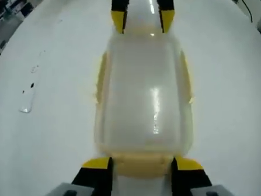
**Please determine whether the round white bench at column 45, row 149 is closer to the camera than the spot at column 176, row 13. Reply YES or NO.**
YES

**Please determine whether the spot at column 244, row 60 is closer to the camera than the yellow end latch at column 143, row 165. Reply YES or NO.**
NO

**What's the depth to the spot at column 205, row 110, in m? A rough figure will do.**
0.13

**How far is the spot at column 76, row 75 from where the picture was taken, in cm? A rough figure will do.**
18

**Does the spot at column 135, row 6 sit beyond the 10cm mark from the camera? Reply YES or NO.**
YES

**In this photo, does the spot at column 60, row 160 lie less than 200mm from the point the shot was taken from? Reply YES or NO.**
YES

